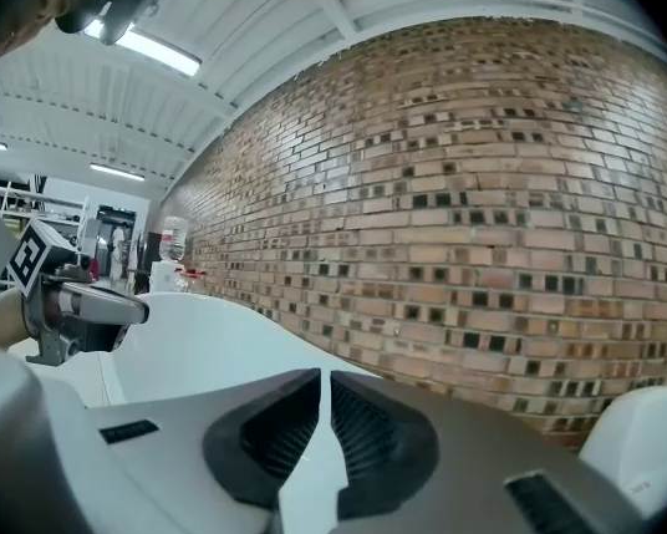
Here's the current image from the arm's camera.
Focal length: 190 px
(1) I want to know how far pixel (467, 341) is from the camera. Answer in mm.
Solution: 451 mm
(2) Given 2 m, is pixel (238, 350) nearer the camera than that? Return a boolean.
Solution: true
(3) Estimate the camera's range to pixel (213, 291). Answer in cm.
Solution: 125.1 cm
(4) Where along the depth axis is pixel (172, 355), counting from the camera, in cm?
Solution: 62.1 cm
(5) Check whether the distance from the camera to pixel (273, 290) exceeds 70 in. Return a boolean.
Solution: false
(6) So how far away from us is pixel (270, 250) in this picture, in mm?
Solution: 929 mm
